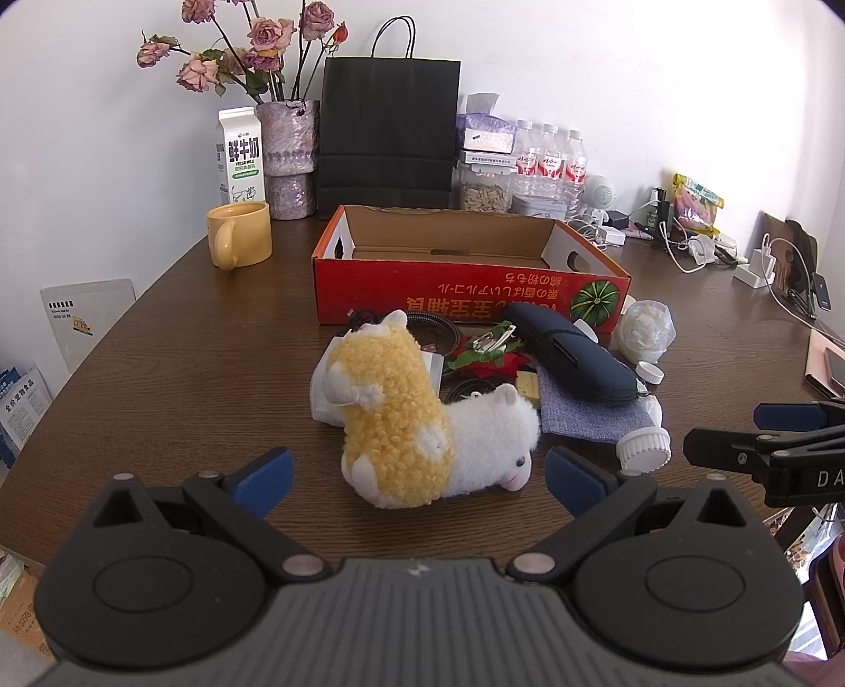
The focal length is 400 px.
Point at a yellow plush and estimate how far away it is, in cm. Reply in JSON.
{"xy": [397, 458], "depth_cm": 19.2}
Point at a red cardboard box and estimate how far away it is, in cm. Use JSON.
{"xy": [403, 270], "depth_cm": 35.8}
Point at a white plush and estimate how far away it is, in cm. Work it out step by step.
Location: (497, 428)
Opposite edges: (489, 486), (493, 391)
Span in the image = √((493 − 489)² + (486 − 391)²) = 95 px
Actual span ≈ 5.6 cm
Depth = focal length × actual span / span in the image = 400 × 5.6 / 95 = 23.6 cm
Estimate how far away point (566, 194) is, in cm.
79.6
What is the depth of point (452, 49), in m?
0.65
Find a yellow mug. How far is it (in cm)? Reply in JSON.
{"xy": [238, 228], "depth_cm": 47.9}
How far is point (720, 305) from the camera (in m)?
0.55
